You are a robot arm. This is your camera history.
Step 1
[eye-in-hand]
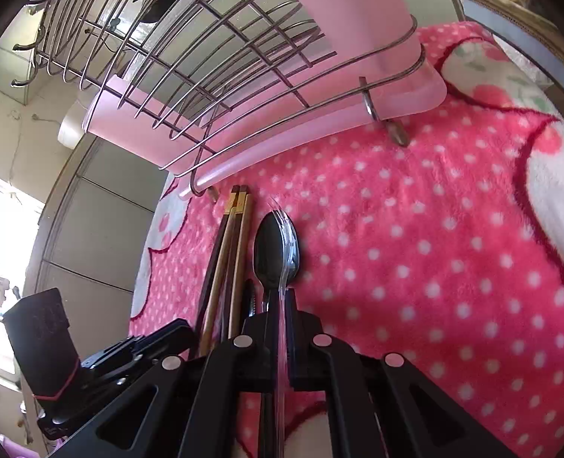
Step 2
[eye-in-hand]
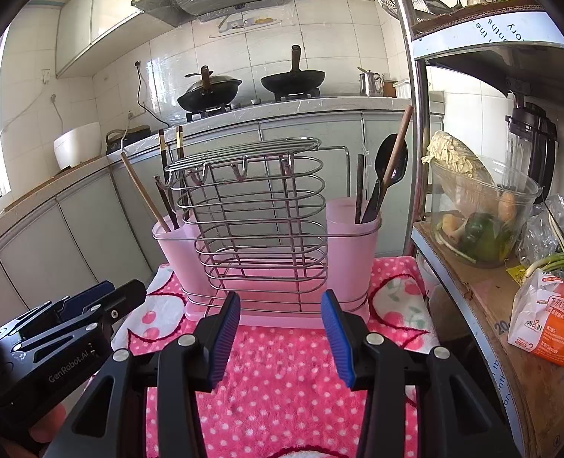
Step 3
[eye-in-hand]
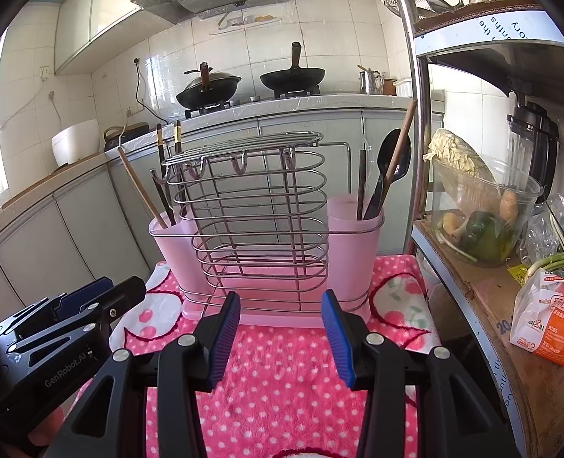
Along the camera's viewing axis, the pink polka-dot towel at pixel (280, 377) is 23 cm out.
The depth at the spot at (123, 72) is 105 cm.
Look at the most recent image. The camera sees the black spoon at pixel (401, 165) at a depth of 19 cm.
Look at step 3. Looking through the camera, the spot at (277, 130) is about 80 cm away.
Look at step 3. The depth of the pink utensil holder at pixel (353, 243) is 21 cm.
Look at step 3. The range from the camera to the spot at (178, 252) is 26 cm.
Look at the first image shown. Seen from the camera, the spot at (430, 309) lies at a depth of 9 cm.
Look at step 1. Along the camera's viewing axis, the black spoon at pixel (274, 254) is 14 cm out.
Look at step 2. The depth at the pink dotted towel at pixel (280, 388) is 22 cm.
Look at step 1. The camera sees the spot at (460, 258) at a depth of 8 cm.
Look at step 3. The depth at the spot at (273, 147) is 17 cm.
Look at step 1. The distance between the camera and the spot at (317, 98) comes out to 13 cm.
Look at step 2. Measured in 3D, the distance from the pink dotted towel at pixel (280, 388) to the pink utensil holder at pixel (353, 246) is 18 cm.
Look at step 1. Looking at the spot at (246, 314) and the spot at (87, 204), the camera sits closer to the spot at (246, 314).
